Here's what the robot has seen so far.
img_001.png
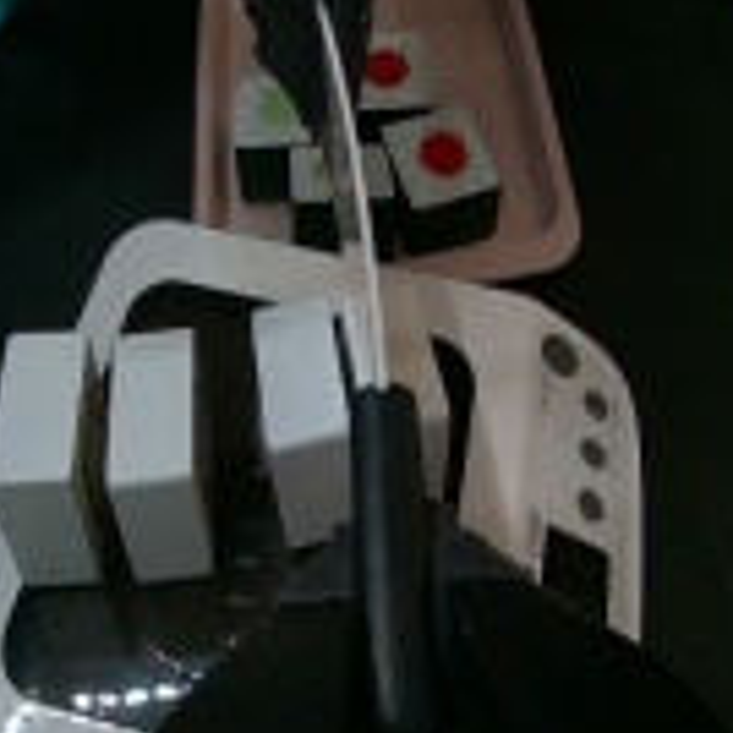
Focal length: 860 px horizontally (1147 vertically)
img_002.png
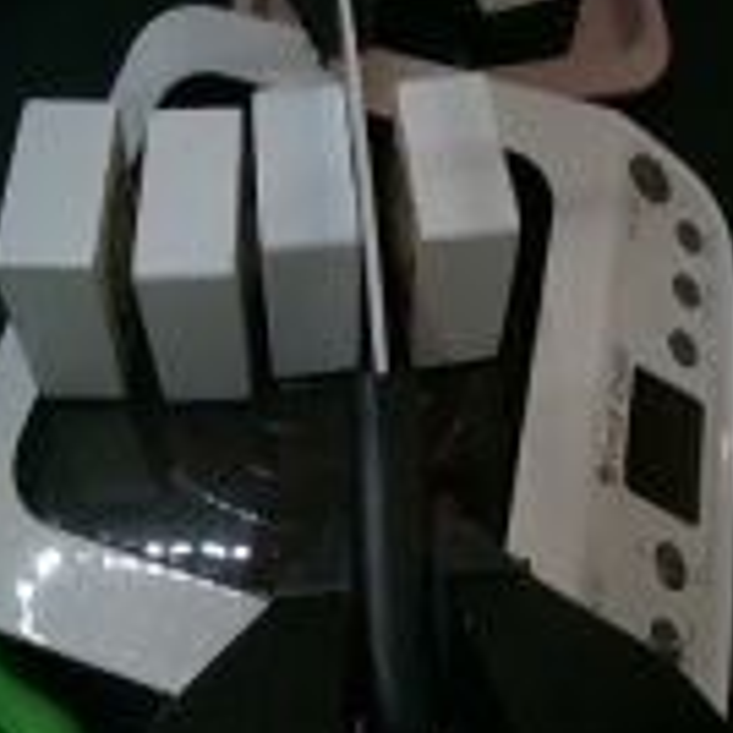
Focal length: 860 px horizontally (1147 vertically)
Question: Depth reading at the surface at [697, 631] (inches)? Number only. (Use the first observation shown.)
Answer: 9.4

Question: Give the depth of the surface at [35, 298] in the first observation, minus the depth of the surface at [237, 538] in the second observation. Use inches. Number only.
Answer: 4.7

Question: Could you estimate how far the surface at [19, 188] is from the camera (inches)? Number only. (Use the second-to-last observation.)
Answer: 12.6

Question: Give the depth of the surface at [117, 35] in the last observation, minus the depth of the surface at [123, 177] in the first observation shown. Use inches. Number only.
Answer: -1.8

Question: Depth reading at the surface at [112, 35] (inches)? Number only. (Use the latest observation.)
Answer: 10.9

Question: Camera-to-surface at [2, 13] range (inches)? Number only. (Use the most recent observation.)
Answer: 11.0

